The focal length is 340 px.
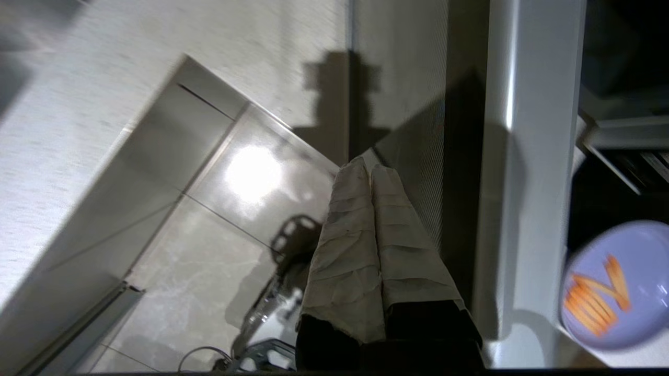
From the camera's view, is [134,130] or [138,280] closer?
[134,130]

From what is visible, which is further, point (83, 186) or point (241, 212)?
point (241, 212)

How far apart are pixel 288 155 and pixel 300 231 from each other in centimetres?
27.3

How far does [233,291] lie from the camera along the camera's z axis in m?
1.241

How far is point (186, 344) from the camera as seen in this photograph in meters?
1.249

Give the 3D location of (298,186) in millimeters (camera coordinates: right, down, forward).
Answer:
(-136, -24, 1208)

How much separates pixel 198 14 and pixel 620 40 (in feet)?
1.515

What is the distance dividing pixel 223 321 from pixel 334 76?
113.2 centimetres

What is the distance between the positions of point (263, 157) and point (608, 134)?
3.167 feet

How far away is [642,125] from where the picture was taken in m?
0.361

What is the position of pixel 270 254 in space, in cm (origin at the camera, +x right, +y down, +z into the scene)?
(-23.9, 22.1, 123.4)

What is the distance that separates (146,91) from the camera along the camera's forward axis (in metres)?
0.357

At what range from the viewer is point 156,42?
14.20 inches

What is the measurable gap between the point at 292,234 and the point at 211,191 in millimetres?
319

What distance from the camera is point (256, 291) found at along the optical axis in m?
1.250

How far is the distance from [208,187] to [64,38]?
0.856 meters

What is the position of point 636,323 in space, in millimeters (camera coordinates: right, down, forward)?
(436, 190, 495)

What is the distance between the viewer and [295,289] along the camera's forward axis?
1027 millimetres

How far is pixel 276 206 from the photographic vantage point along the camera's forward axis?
3.968ft

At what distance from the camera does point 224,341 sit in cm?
126.1

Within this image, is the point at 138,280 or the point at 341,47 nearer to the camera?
the point at 341,47
